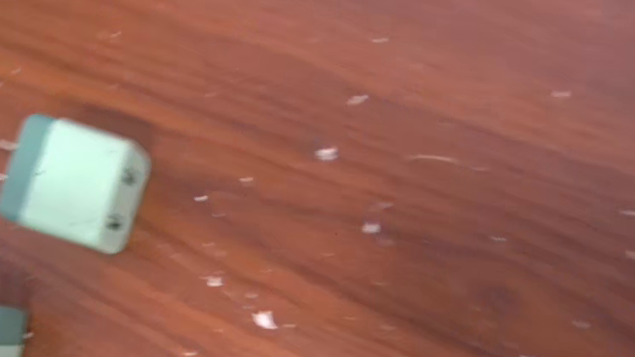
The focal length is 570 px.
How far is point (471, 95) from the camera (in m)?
0.240
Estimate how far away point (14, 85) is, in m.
0.282
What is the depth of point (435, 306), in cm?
22.4
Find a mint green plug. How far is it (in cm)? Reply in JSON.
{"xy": [76, 173], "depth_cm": 23.4}
